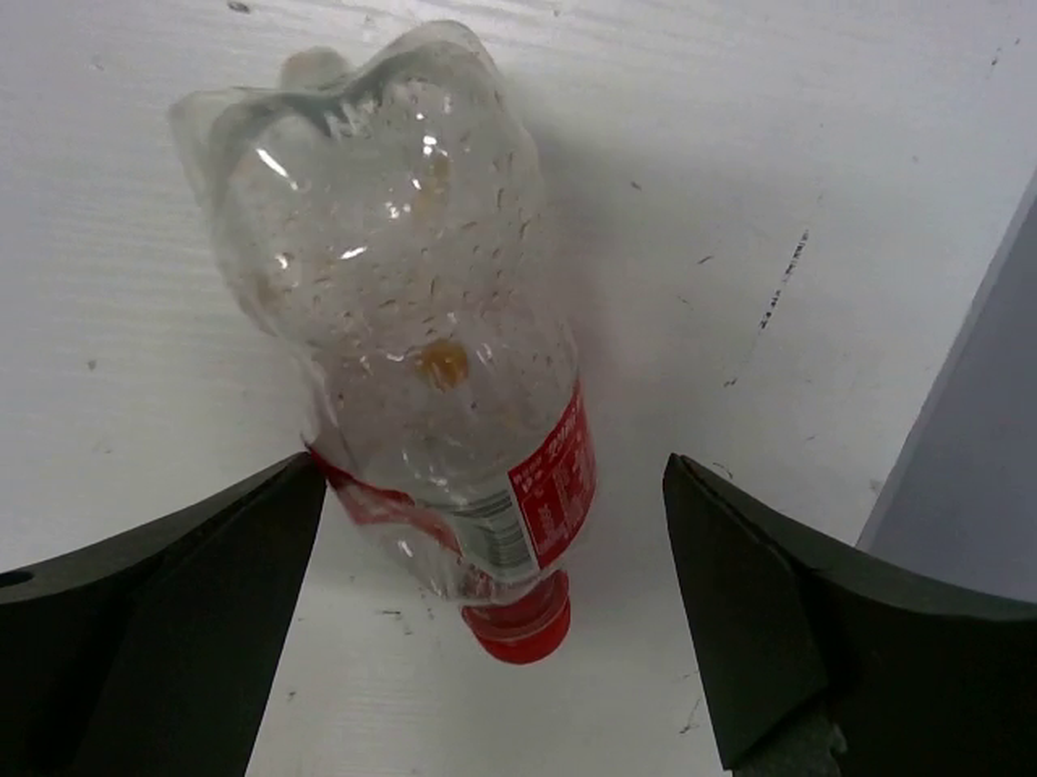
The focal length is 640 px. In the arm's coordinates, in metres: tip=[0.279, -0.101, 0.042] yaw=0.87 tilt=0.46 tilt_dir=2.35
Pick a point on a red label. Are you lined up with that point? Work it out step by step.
Red label: pixel (556, 481)
Spot straight below the gripper: (492, 468)
Gap right in the picture: about 0.013 m
Gap up in the picture: about 0.011 m (as if seen from straight overhead; perspective puts the point's pixel below the landing spot)
Picture right, in the arm's axes = (cos(yaw), sin(yaw)) = (cos(0.87), sin(0.87)) = (0.645, 0.764)
Picture up, in the arm's axes = (-sin(yaw), cos(yaw)) = (-0.764, 0.645)
Move = gap right * picture right + gap up * picture up = 0.013 * (0.645, 0.764) + 0.011 * (-0.764, 0.645) = (0.000, 0.017) m
Goal = tip + move = (0.279, -0.101) + (0.000, 0.017) = (0.279, -0.084) m
Length of the move = sqrt(0.000^2 + 0.017^2) = 0.017 m
Lined up (within 0.02 m)? 0.017 < 0.02, so yes
